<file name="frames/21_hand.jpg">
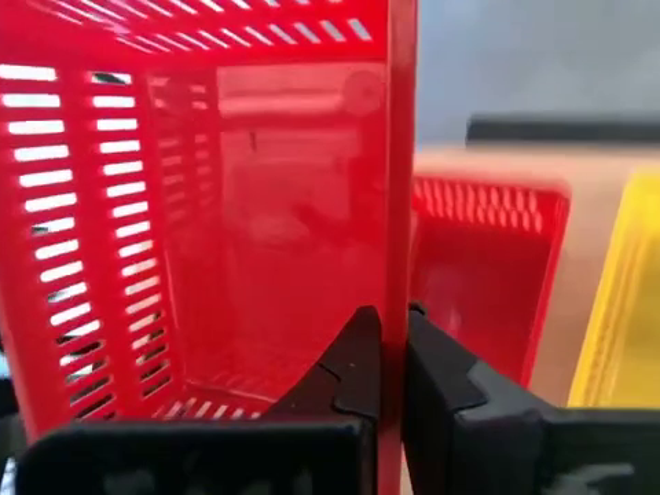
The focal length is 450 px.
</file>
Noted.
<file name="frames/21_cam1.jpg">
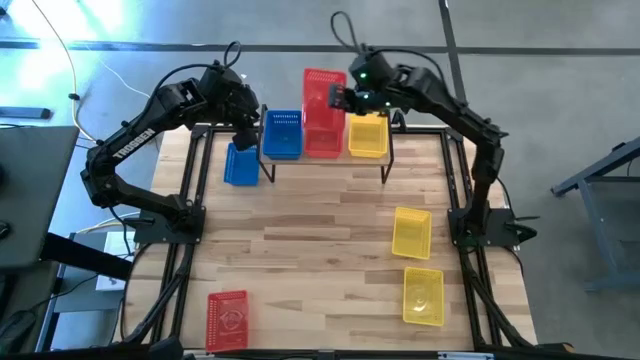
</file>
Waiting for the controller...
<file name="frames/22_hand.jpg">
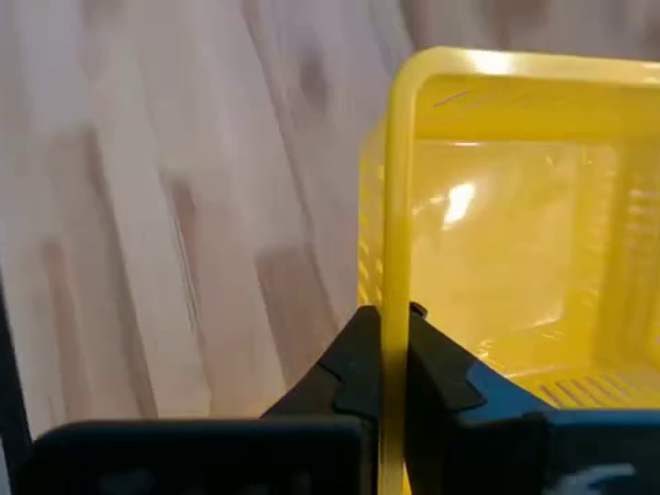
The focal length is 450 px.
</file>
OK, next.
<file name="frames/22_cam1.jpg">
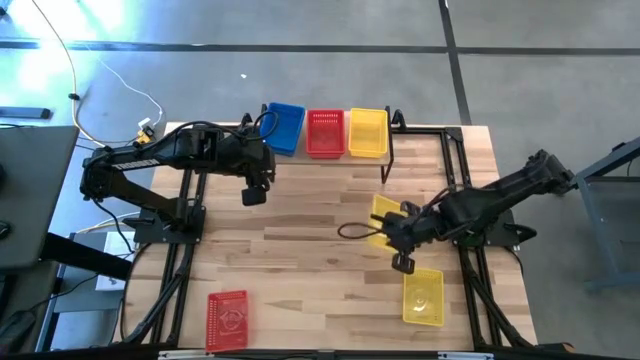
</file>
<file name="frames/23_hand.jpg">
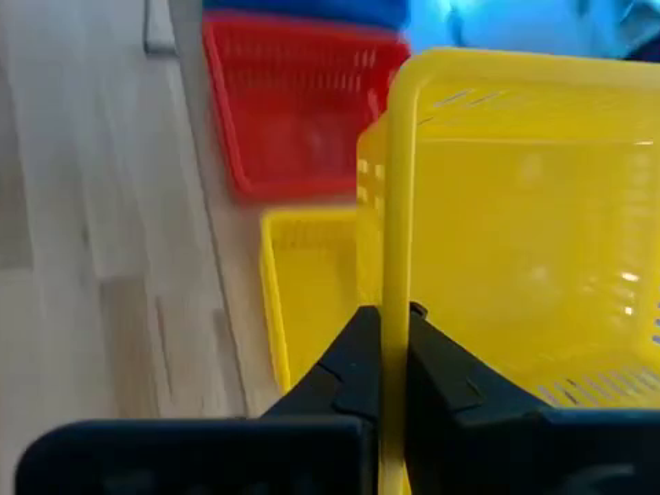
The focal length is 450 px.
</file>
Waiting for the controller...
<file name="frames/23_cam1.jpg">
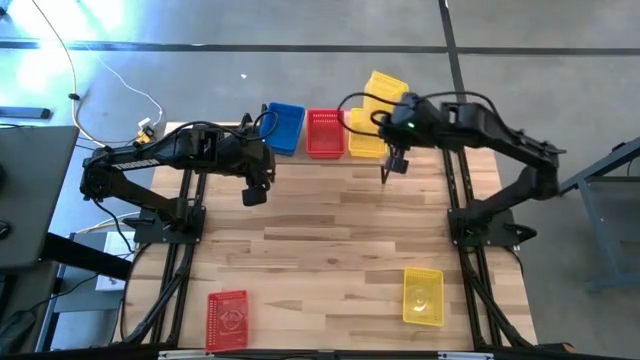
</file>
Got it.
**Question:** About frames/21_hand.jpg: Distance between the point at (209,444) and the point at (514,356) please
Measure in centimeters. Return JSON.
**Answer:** {"value_cm": 26.7}

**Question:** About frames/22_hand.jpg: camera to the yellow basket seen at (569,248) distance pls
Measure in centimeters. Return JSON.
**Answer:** {"value_cm": 20.2}

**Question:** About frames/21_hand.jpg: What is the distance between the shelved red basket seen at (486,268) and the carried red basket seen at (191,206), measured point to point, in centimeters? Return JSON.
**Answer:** {"value_cm": 19.2}

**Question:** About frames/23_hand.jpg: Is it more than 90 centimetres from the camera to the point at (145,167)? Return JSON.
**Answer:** {"value": false}

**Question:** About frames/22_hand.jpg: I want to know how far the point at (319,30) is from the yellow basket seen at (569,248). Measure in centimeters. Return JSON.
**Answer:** {"value_cm": 19.7}

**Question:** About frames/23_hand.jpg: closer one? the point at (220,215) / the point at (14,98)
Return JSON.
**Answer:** {"value": "point at (220,215)"}

